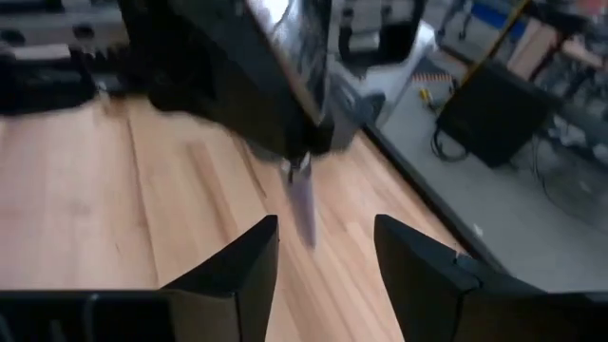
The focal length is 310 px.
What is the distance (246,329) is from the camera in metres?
0.06

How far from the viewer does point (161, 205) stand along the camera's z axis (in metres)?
0.36

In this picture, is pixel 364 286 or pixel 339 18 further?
pixel 364 286

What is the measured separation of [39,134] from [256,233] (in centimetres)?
44.4

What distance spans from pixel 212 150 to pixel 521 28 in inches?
132.02

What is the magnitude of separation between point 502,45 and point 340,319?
328.5 centimetres

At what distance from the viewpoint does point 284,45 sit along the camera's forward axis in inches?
3.11

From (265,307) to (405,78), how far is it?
241.6 centimetres

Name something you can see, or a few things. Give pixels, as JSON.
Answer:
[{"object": "lavender handle", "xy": [304, 204]}]

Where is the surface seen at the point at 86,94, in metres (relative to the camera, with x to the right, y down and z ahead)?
(-0.088, -0.032, 0.125)

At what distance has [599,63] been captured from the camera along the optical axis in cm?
182.3

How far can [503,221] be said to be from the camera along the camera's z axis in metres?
1.84

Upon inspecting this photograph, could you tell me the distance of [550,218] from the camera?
198.9 cm

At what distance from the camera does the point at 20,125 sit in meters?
0.39

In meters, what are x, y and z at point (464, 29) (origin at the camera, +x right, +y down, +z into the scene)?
(2.027, -1.796, 3.821)

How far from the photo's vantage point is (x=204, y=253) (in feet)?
1.09

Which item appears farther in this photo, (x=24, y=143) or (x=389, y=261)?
(x=24, y=143)
